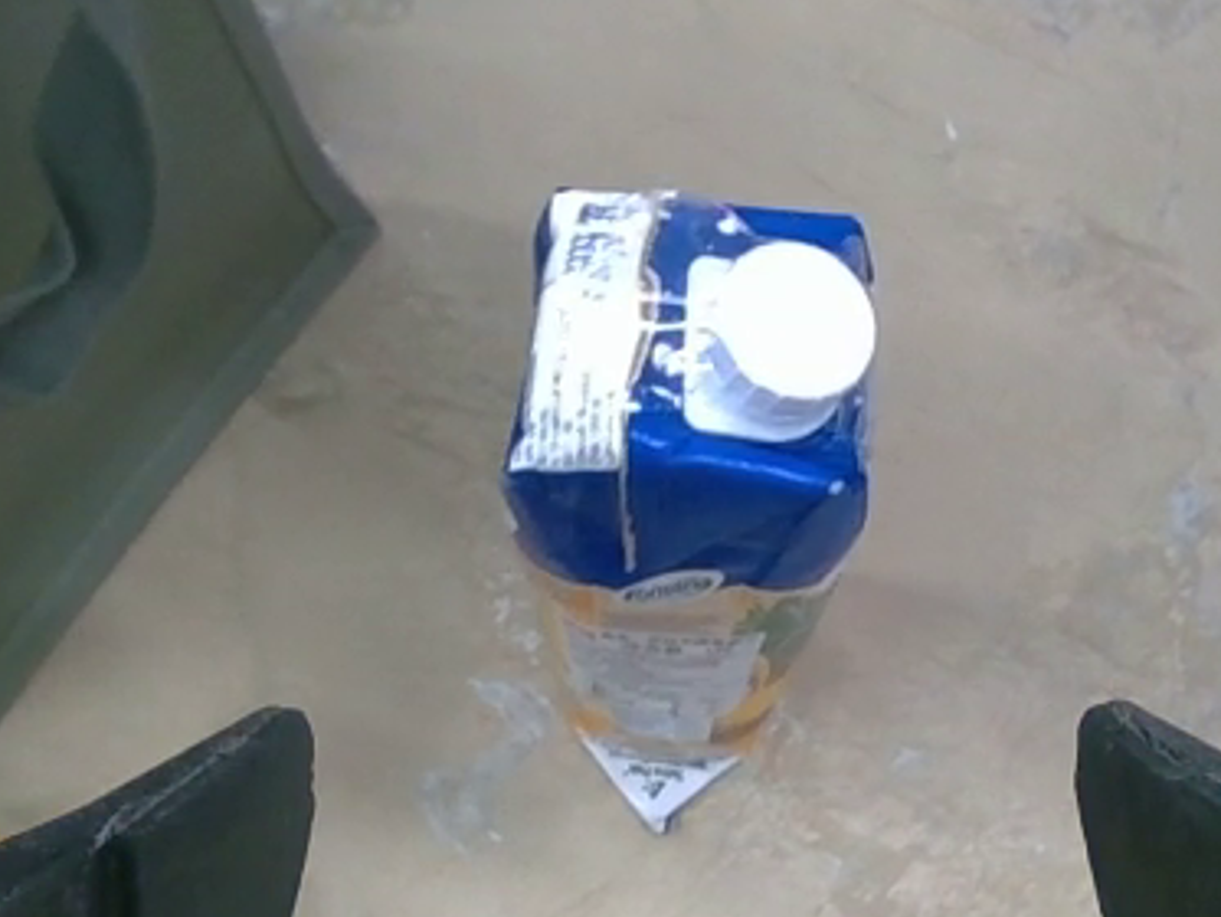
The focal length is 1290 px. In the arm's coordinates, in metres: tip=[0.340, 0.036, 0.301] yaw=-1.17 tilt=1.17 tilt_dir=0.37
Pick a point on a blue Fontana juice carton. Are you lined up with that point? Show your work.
Blue Fontana juice carton: at (692, 427)
Where the gripper would land if lowered straight down: (651, 872)
Error right in the picture ~ 0.003 m
Error up in the picture ~ 0.061 m
Picture right, in the arm's axes = (cos(yaw), sin(yaw)) = (cos(-1.17), sin(-1.17)) = (0.390, -0.921)
Picture up, in the arm's axes = (-sin(yaw), cos(yaw)) = (0.921, 0.390)
Move = error right * picture right + error up * picture up = 0.003 * (0.390, -0.921) + 0.061 * (0.921, 0.390) = (0.057, 0.021) m
Target = tip + move = (0.340, 0.036) + (0.057, 0.021) = (0.397, 0.057) m
Length of the move = sqrt(0.057**2 + 0.021**2) = 0.061 m
Lined up (within 0.02 m)? 0.061 >= 0.02, so no
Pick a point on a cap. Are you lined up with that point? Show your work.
Cap: at (787, 329)
Where the gripper would land if lowered straight down: (651, 872)
Error right in the picture ~ 0.019 m
Error up in the picture ~ 0.076 m
Picture right, in the arm's axes = (cos(yaw), sin(yaw)) = (cos(-1.17), sin(-1.17)) = (0.390, -0.921)
Picture up, in the arm's axes = (-sin(yaw), cos(yaw)) = (0.921, 0.390)
Move = error right * picture right + error up * picture up = 0.019 * (0.390, -0.921) + 0.076 * (0.921, 0.390) = (0.077, 0.012) m
Target = tip + move = (0.340, 0.036) + (0.077, 0.012) = (0.417, 0.048) m
Length of the move = sqrt(0.077**2 + 0.012**2) = 0.078 m
Lined up (within 0.02 m)? 0.078 >= 0.02, so no
